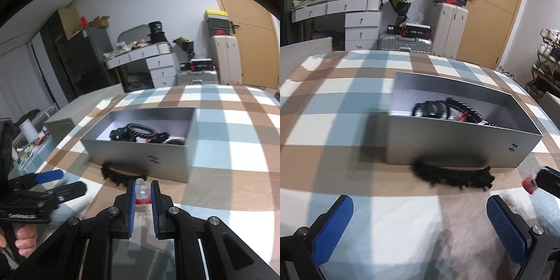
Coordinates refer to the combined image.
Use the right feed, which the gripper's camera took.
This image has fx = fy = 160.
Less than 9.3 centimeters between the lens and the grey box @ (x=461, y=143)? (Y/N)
N
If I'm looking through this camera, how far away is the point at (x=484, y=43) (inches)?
73.2 inches
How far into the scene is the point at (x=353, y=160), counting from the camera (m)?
0.163 meters
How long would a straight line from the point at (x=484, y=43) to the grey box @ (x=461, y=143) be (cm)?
235.9 centimeters
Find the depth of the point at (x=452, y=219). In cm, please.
13.7 centimeters
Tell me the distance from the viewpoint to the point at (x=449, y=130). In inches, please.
5.5 inches
